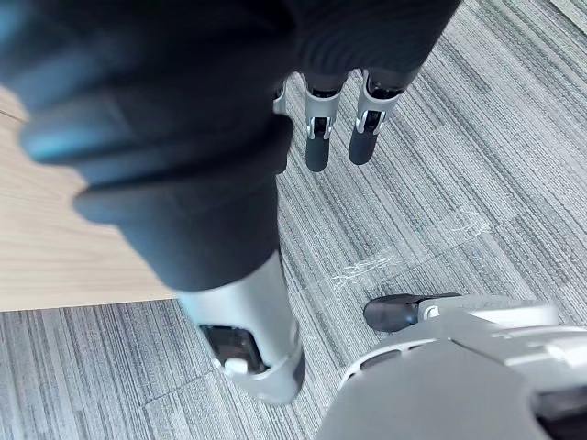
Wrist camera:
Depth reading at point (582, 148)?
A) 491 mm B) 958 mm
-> A
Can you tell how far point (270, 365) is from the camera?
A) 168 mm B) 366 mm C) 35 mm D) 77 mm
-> D
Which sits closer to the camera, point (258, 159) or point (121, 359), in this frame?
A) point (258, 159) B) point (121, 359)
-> A
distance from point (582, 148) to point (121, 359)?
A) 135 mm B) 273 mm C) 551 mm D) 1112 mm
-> D
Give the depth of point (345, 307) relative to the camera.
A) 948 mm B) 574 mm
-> B
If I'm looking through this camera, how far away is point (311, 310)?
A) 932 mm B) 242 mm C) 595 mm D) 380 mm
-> C
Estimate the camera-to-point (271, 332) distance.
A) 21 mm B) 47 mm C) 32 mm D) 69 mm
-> D
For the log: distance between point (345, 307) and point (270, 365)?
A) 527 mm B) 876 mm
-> A
